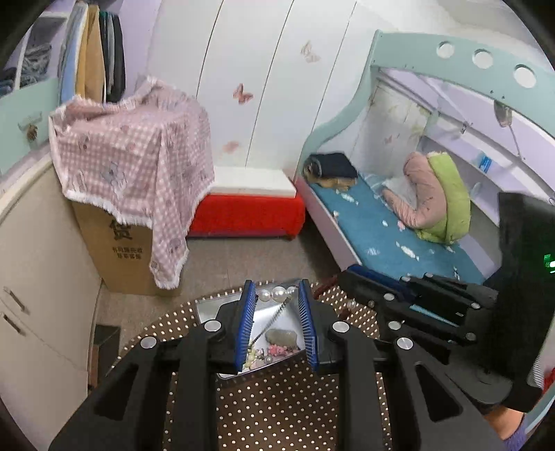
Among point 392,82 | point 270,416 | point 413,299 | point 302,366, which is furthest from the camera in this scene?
point 392,82

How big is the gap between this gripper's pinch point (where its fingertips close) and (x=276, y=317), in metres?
0.19

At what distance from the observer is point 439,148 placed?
1.39 metres

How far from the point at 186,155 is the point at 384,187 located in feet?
4.44

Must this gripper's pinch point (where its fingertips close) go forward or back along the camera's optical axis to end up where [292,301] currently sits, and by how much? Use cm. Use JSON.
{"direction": "forward", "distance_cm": 18.4}

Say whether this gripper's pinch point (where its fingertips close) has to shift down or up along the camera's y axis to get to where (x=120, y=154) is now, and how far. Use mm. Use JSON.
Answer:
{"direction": "up", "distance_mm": 265}

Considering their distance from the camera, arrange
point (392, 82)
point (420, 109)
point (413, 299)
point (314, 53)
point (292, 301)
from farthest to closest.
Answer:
point (420, 109), point (392, 82), point (314, 53), point (292, 301), point (413, 299)

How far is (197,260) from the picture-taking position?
3.969 feet

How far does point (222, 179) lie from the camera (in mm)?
1224

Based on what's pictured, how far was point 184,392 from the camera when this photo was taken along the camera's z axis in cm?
4.5

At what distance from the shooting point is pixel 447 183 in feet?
3.53

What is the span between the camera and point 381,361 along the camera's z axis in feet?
0.21

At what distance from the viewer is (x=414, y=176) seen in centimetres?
126.1

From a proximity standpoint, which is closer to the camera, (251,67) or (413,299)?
(413,299)

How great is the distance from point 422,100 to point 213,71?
5.496 ft

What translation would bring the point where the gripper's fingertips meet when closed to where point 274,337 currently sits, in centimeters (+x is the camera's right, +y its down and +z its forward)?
(-0.5, 10.6, 13.5)

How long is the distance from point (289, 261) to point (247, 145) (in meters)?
0.82

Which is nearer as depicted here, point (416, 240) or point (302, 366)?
point (302, 366)

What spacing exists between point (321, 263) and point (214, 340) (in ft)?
4.62

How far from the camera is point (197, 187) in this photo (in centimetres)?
105.4

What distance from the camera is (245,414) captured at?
18.2cm

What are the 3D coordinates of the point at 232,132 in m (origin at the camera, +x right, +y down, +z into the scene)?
(-0.298, -0.645, 1.255)

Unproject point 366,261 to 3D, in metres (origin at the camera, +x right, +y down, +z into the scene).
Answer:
(0.396, 0.128, 0.903)

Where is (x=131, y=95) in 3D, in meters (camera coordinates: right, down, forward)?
(-0.827, -0.772, 0.799)

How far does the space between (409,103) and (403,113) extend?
121 mm

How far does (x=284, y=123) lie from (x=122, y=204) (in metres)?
1.13
